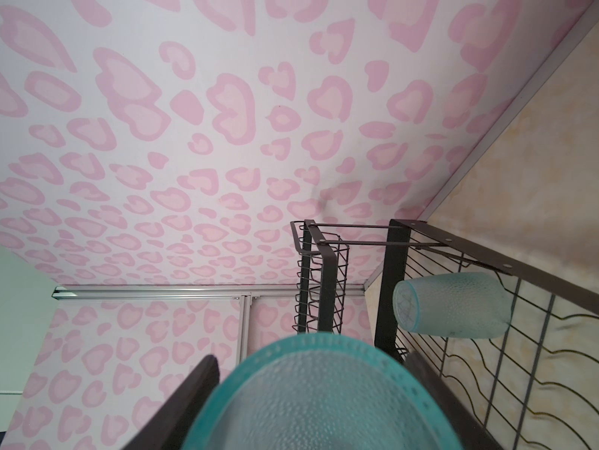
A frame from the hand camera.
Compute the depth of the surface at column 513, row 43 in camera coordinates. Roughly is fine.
11 inches
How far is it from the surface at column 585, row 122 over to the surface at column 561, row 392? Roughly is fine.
10 inches
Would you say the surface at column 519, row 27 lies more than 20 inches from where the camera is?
nope
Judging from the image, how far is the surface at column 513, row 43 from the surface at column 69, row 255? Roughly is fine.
38 inches
